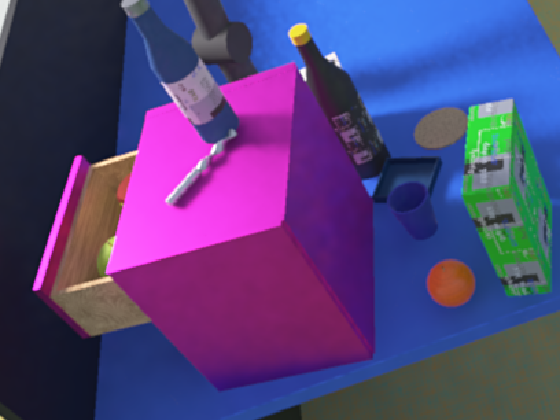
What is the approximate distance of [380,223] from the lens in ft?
4.652

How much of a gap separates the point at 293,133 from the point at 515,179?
29.5 centimetres

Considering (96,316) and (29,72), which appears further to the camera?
(29,72)

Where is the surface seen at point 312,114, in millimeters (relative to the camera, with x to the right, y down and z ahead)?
(47, -138, 1272)

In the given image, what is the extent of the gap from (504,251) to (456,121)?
1.323 feet

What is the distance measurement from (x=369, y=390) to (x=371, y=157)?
105.3cm

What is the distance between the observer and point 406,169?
146.7 cm

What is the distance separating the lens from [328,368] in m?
1.274

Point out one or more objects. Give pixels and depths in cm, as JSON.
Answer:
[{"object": "bottle", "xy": [183, 73], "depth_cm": 114.2}, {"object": "coaster", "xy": [441, 128], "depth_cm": 149.5}]

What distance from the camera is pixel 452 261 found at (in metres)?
1.227

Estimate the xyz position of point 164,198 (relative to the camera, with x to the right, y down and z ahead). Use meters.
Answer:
(-0.156, -0.016, 1.195)

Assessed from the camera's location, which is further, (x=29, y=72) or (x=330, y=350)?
(x=29, y=72)

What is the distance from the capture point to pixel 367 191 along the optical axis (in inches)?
56.64

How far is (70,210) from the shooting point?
4.375 feet

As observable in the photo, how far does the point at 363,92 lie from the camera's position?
1.662 metres

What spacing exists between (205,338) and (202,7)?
647 mm

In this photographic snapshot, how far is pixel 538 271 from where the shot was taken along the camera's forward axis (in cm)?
115.8
